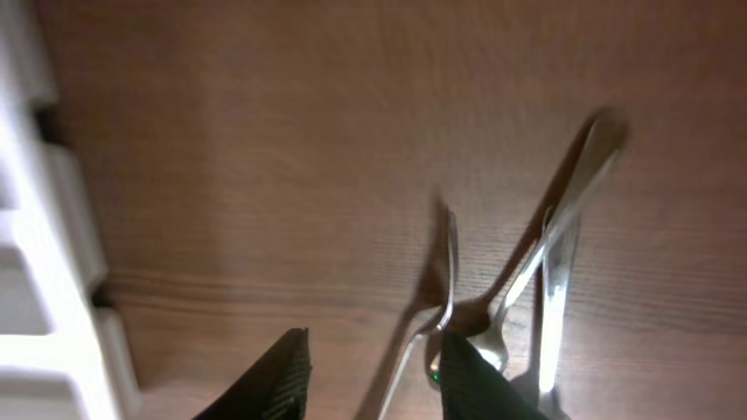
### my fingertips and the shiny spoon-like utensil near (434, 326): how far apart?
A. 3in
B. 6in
B

